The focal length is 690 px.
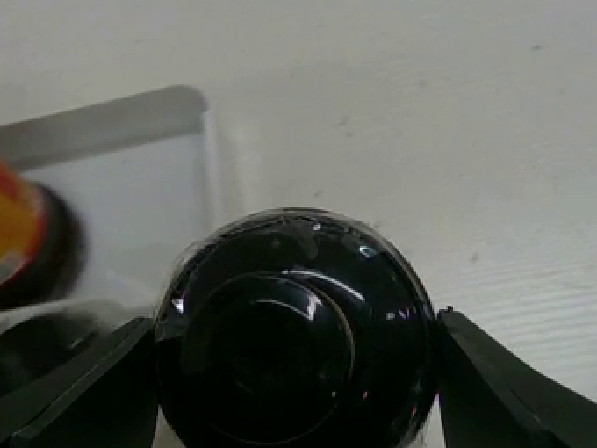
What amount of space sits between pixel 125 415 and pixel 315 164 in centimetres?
24.4

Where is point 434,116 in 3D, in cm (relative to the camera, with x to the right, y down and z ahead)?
(6.9, -5.4, 35.0)

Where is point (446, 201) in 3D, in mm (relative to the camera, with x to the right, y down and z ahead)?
(72, -11, 334)

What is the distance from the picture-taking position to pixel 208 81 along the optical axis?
37.9cm

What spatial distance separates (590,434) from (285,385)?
0.058 m

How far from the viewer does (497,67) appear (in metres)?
0.353

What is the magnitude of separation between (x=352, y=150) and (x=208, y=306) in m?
0.232

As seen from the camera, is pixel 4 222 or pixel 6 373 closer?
pixel 6 373

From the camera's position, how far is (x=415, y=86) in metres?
0.357

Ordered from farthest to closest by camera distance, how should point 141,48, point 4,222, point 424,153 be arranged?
1. point 141,48
2. point 424,153
3. point 4,222

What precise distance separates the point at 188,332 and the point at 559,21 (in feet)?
0.993

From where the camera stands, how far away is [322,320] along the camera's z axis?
0.410 ft

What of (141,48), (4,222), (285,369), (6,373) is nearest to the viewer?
(285,369)

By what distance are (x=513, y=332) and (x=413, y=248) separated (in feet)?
0.197

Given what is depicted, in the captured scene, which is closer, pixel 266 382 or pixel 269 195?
pixel 266 382

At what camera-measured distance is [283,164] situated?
0.355 m

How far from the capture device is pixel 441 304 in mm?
318

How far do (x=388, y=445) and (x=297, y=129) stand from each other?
0.250 m

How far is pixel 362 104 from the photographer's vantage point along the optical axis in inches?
14.12

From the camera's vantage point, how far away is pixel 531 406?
9.0 centimetres

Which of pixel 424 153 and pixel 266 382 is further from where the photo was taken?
pixel 424 153

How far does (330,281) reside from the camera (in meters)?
0.131

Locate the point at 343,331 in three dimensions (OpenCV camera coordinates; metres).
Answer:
(0.008, 0.020, 0.126)
